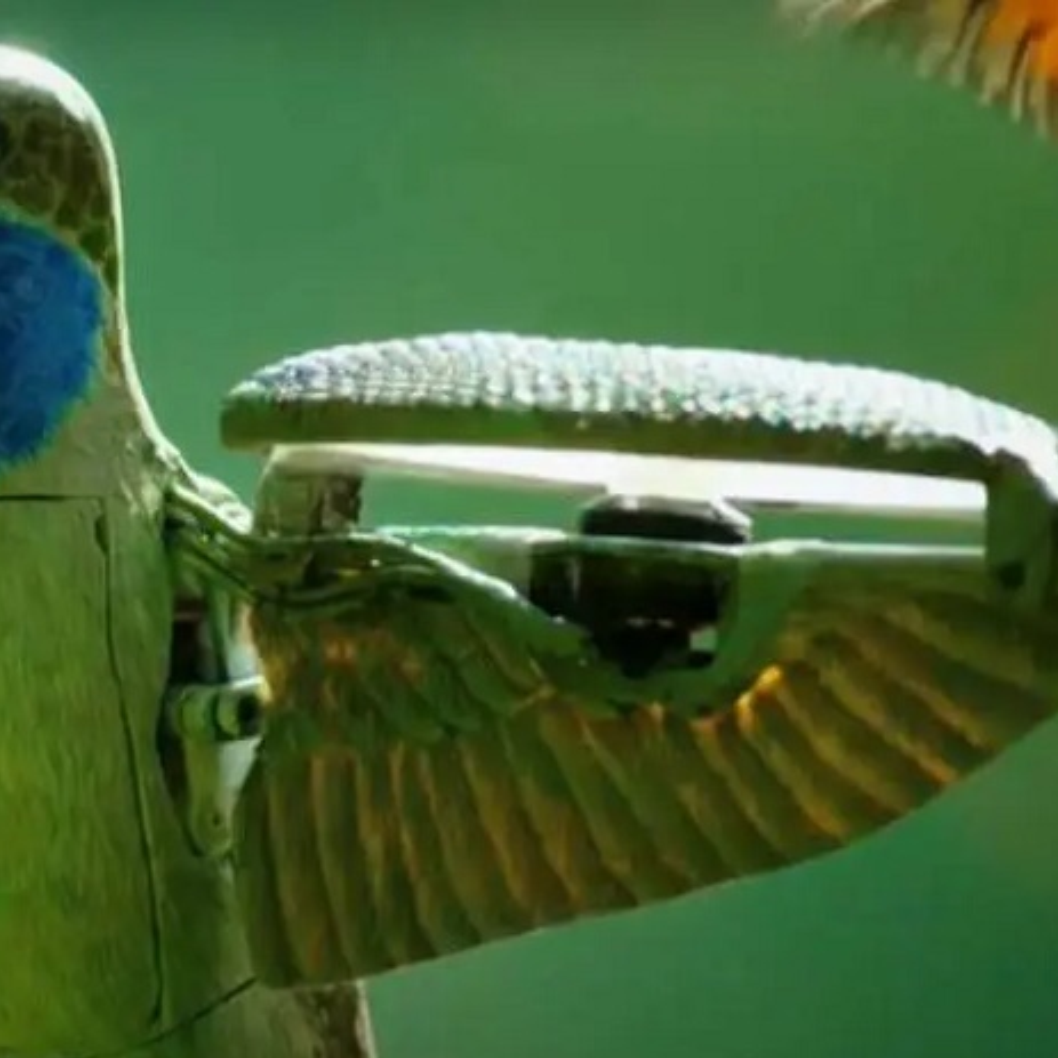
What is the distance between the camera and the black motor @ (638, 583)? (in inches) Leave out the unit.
12.2

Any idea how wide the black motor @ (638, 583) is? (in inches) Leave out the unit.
0.6

